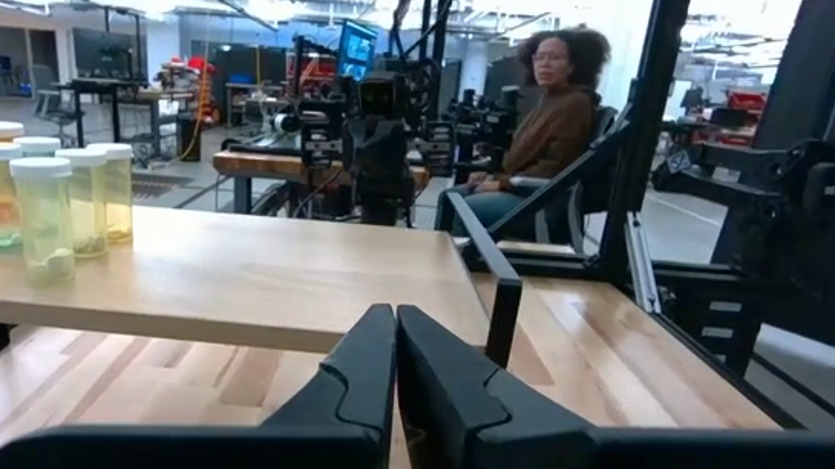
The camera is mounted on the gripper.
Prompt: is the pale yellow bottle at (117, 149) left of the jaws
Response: Yes

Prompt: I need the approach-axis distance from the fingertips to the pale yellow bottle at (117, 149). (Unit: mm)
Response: Approximately 217 mm.

